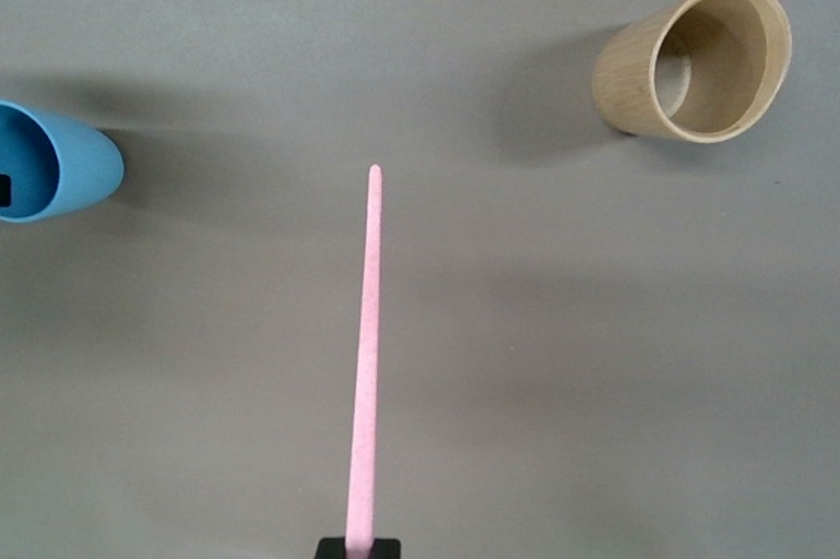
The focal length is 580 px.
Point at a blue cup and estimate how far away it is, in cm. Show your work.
Pixel: (63, 154)
Endpoints: (19, 221), (48, 112)
Size in the image = sqrt((48 - 19)^2 + (221 - 112)^2) = 113 px
Real size ≈ 7.9 cm
Depth = focal length * real size / size in the image = 580 * 7.9 / 113 = 40.5 cm
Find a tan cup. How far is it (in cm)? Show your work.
Pixel: (691, 74)
Endpoints: (595, 71), (786, 71)
Size in the image = 786 - 595 = 191 px
Real size ≈ 13.0 cm
Depth = focal length * real size / size in the image = 580 * 13.0 / 191 = 39.5 cm
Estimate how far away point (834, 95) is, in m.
0.452
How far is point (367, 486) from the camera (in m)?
0.168
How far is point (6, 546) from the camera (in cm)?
66.3
